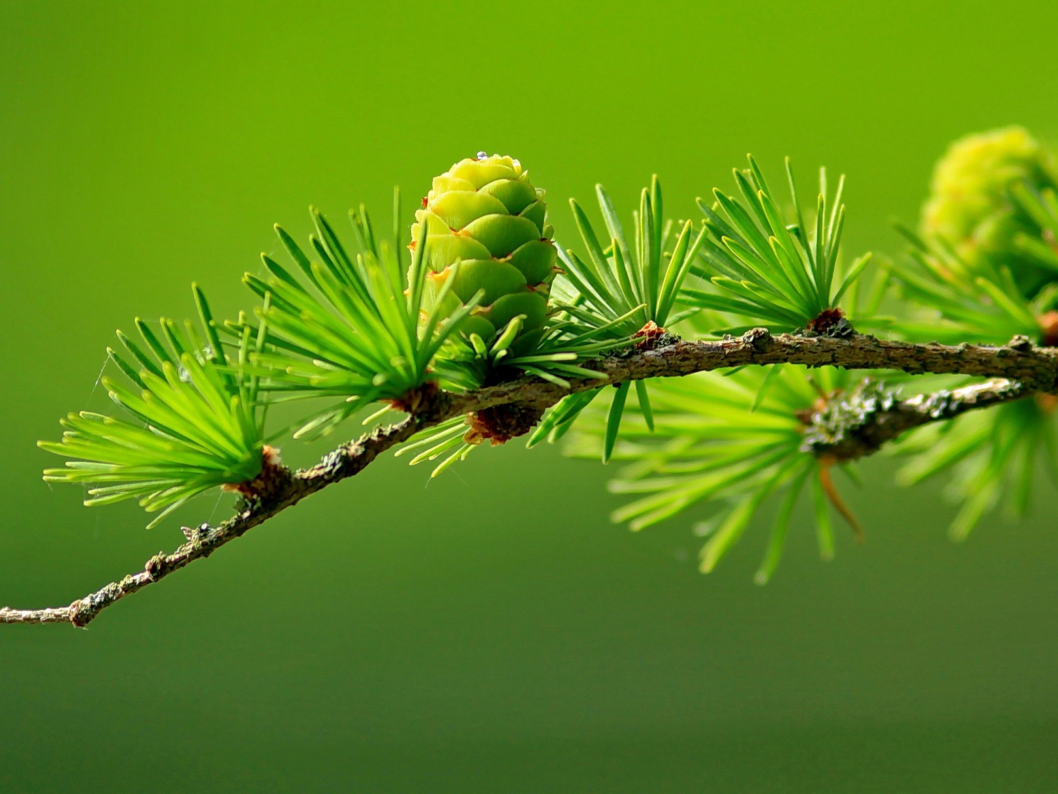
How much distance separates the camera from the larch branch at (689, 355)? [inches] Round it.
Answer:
8 inches
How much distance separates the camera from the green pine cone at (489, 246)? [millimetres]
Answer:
220 millimetres
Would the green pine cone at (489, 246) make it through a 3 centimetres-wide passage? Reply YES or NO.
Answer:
YES
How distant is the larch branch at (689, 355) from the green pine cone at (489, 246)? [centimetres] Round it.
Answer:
3 centimetres
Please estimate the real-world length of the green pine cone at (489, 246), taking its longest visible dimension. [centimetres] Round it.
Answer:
3 centimetres
